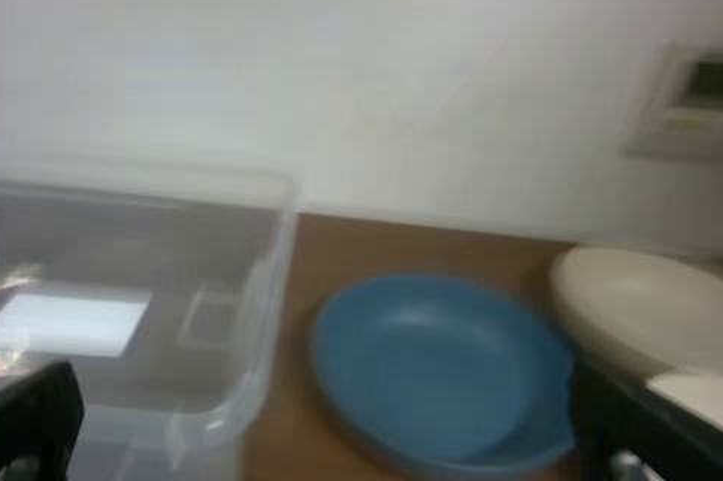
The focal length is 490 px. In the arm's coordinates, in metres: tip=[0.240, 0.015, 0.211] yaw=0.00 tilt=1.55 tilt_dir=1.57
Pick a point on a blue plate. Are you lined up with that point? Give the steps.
Blue plate: pixel (444, 368)
Going straight down, the gripper lands: below the picture
Error right in the picture ≈ 0.126 m
Error up in the picture ≈ 0.240 m
Picture right, in the arm's axes = (cos(yaw), sin(yaw)) = (cos(0.00), sin(0.00)) = (1.000, 0.000)
Picture up, in the arm's axes = (-sin(yaw), cos(yaw)) = (0.000, 1.000)
Move = error right × picture right + error up × picture up = 0.126 × (1.000, 0.000) + 0.240 × (0.000, 1.000) = (0.126, 0.240) m
Target = tip + move = (0.240, 0.015) + (0.126, 0.240) = (0.366, 0.255) m
Length of the move = √(0.126² + 0.240²) = 0.271 m
Lined up (within 0.02 m)? 0.271 ≥ 0.02, so no
